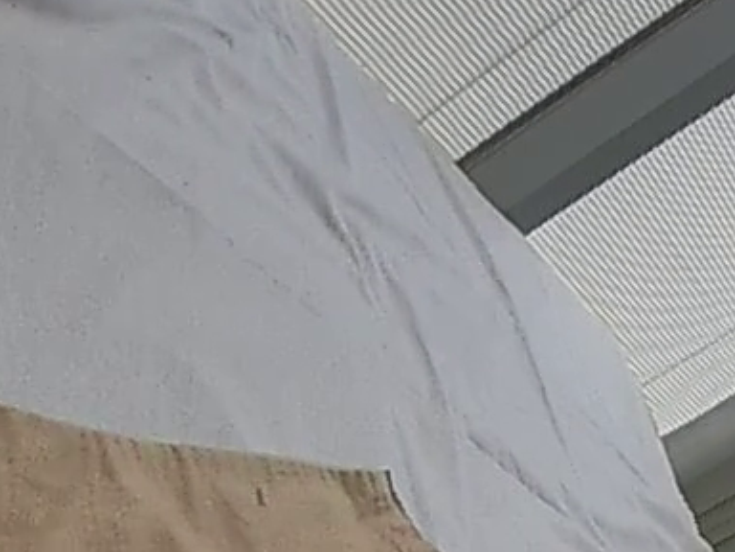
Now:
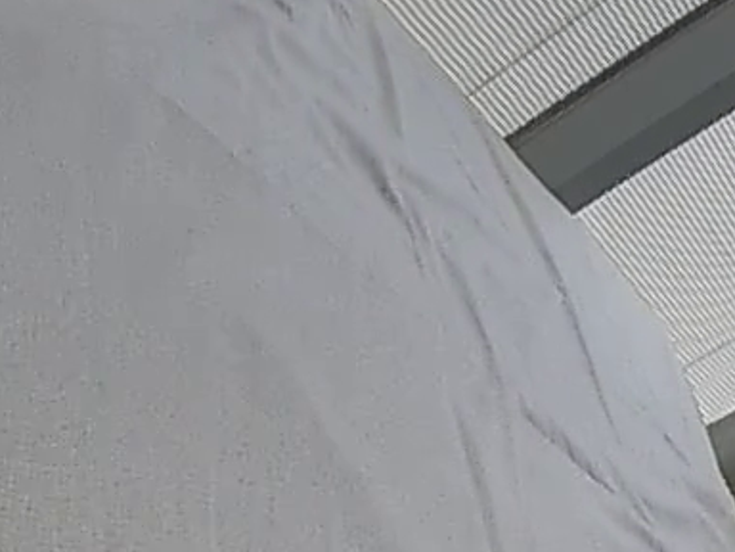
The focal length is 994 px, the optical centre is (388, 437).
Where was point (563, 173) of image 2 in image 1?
[517, 193]
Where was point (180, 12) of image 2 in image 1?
[119, 45]
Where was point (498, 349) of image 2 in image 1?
[446, 373]
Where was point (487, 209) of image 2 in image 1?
[433, 232]
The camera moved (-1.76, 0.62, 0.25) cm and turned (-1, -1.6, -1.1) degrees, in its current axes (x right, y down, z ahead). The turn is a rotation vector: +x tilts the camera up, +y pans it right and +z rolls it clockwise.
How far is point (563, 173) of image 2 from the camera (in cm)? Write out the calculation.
Match in image 1: (517, 193)
Lens distortion: small
Corrected for the turn = (517, 193) rotated by (1, 1.6, 1.1) degrees = (551, 176)
Shift in x = 551 - 563 = -12 px
Pixels from centre = 551 - 388 = 163 px
Depth = (focal length * move right - pixels from centre * move ahead) / shift = (994 * (-1.76) - 163 * 0.25) / (-12) = (-1749.44 - 40.75) / (-12) = -1790.19 / (-12) = 149.2 cm
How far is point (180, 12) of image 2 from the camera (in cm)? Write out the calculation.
Match in image 1: (119, 45)
Lens distortion: too large to triangulate
Depth by eye ≈ 58.8 cm
